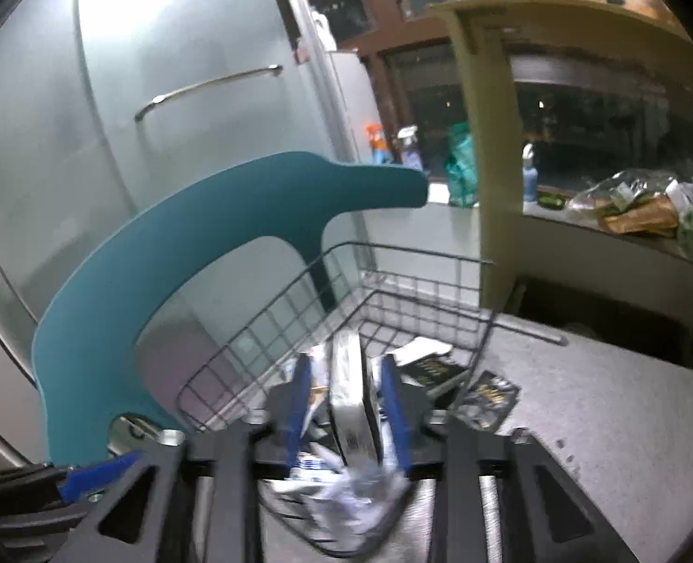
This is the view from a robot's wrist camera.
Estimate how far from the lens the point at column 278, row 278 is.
91.6 cm
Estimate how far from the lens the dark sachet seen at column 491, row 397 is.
23.9 cm
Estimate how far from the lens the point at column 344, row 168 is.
37.9 cm
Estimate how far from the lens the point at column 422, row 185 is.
35.1 cm
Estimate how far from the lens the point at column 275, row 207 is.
39.4 cm
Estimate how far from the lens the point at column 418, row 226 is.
97.9 cm
